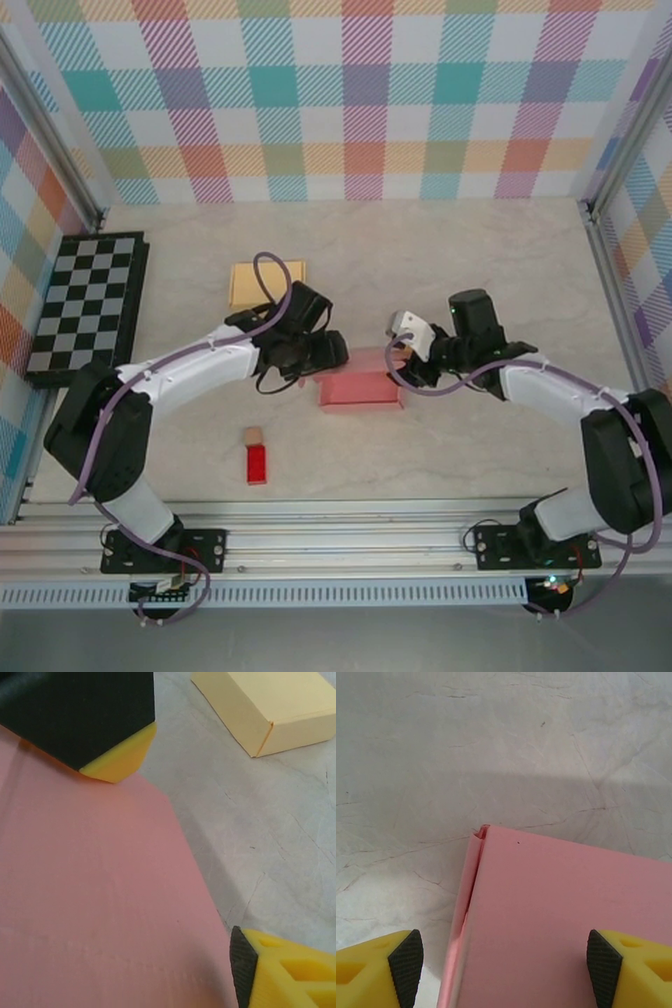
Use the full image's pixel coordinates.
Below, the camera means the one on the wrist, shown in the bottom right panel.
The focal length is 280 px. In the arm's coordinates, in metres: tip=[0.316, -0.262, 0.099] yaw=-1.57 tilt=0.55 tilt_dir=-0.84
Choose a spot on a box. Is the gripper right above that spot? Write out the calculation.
Box: at (583, 917)
Spot straight below the gripper: (497, 938)
Error right in the picture ≈ 0.035 m
Error up in the picture ≈ 0.003 m
Picture right, in the arm's axes = (cos(yaw), sin(yaw)) = (cos(-1.57), sin(-1.57)) = (0.001, -1.000)
Picture up, in the arm's axes = (-sin(yaw), cos(yaw)) = (1.000, 0.001)
Move = error right * picture right + error up * picture up = 0.035 * (0.001, -1.000) + 0.003 * (1.000, 0.001) = (0.003, -0.035) m
Goal = tip + move = (0.316, -0.262) + (0.003, -0.035) = (0.319, -0.297) m
Distance to move = sqrt(0.003^2 + (-0.035)^2) = 0.035 m
Lined up (within 0.02 m)? 0.035 >= 0.02, so no
